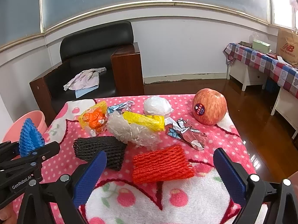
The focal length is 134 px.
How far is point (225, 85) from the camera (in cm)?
154.2
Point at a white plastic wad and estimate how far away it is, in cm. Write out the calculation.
Location: (157, 105)
Opposite edges: (143, 104), (173, 109)
Size in pixels = √((173 − 143)² + (109 − 104)²) = 30 px
Physical size ≈ 6.5 cm
Distance = focal length × physical size ÷ size in pixels = 134 × 6.5 ÷ 30 = 29.0 cm
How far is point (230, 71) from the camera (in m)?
1.598
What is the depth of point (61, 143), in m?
0.259
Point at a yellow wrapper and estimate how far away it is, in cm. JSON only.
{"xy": [144, 120], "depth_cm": 24.8}
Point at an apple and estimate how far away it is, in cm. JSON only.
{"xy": [210, 109], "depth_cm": 25.6}
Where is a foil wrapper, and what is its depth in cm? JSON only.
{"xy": [185, 131], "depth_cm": 23.1}
